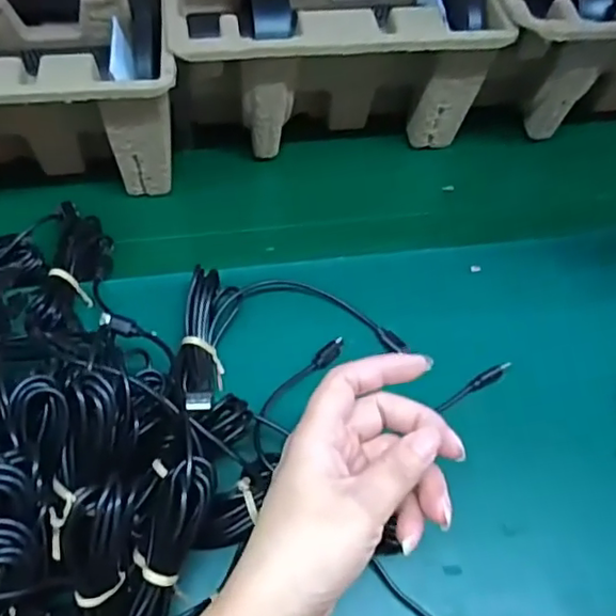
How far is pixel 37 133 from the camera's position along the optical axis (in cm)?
43.9

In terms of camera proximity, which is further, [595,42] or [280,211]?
[280,211]

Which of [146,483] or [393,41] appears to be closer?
[146,483]

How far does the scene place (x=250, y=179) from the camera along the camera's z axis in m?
0.520

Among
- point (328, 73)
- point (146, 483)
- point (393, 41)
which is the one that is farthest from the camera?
point (328, 73)

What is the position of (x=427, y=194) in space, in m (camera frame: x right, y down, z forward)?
(0.095, -0.091, 0.522)

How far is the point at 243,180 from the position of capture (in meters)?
0.520

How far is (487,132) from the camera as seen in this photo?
528 millimetres

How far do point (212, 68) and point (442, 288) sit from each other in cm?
21.3

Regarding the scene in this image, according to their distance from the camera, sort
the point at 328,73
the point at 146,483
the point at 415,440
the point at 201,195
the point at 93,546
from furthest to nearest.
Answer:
the point at 201,195
the point at 328,73
the point at 146,483
the point at 415,440
the point at 93,546

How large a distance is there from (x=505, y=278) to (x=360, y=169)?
0.502 ft

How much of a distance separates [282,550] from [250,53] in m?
0.299

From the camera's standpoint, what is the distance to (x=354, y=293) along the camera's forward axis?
438 mm

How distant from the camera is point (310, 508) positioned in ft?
0.828

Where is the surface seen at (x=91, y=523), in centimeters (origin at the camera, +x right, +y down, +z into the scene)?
(-9.1, 9.1, 25.9)

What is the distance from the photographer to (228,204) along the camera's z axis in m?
0.521

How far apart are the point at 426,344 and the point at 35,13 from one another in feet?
1.181

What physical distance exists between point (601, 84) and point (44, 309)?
1.495ft

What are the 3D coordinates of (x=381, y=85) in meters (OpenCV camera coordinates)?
(0.054, -0.166, 0.485)

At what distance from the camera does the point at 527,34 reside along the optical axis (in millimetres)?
431

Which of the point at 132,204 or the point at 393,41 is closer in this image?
the point at 393,41

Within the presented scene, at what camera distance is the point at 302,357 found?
0.403 meters

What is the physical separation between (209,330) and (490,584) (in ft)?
0.703
